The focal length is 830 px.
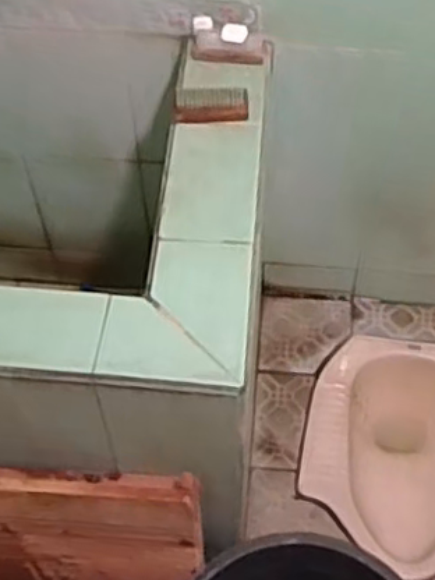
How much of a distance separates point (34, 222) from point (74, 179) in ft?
0.506

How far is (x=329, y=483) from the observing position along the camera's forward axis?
151.7cm

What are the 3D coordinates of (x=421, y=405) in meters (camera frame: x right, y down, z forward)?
(0.424, 0.239, 1.690)

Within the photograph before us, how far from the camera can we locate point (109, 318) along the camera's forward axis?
96.9 centimetres

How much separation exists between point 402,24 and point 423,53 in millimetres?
58

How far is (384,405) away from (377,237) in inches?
15.21

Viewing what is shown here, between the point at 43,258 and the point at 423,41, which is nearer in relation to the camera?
the point at 423,41

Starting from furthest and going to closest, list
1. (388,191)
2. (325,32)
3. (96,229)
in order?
(96,229), (388,191), (325,32)

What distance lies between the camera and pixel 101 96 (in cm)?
140.9

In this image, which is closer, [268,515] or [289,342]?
[268,515]

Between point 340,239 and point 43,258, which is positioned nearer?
point 340,239

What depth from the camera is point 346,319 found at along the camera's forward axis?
1.717m

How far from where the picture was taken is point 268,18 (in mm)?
1227

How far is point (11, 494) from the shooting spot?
3.539 ft

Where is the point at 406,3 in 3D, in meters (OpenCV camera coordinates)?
(0.268, -0.401, 1.208)

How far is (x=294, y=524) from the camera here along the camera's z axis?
4.708ft

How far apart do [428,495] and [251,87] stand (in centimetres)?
94.2

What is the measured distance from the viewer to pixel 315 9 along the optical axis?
48.04 inches

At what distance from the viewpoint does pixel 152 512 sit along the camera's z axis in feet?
3.435

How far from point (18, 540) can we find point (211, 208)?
21.77 inches

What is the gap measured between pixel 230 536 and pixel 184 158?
617 millimetres

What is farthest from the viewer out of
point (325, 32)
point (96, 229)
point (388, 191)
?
point (96, 229)

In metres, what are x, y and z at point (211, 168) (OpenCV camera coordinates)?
(-0.007, -0.156, 1.103)
